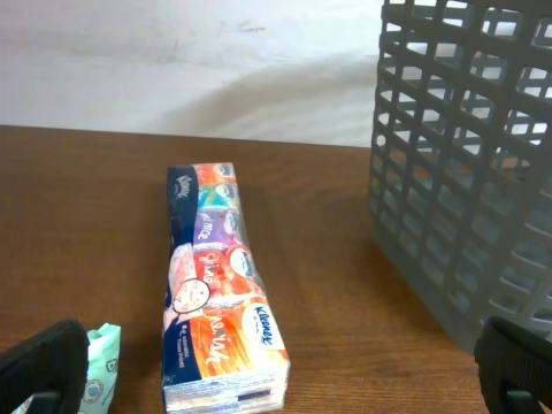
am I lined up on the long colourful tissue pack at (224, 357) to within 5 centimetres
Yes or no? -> no
